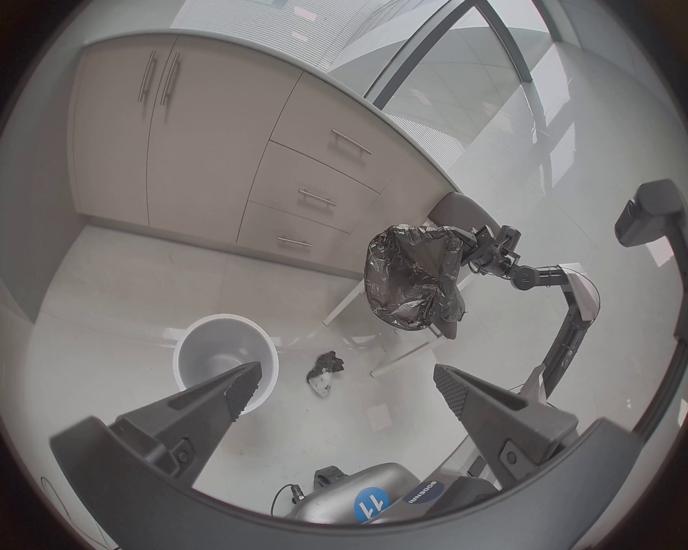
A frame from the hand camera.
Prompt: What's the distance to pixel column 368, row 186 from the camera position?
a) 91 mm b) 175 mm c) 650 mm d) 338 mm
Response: c

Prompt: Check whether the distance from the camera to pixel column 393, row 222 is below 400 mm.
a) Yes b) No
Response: b

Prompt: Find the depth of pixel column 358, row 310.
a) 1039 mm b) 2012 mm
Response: a

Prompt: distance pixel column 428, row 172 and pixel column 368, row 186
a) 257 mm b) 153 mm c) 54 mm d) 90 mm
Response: a

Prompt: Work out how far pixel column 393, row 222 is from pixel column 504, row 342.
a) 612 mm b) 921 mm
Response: b

